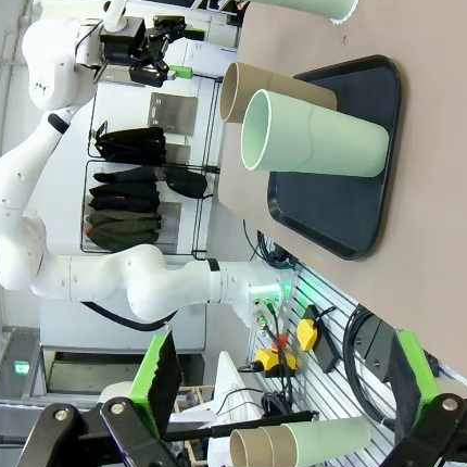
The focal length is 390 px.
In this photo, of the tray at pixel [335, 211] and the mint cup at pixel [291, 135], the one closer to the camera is the mint cup.
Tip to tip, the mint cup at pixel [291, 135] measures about 17 centimeters.
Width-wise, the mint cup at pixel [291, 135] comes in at 7 centimeters.
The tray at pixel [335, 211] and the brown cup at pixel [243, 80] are 22 centimeters apart.
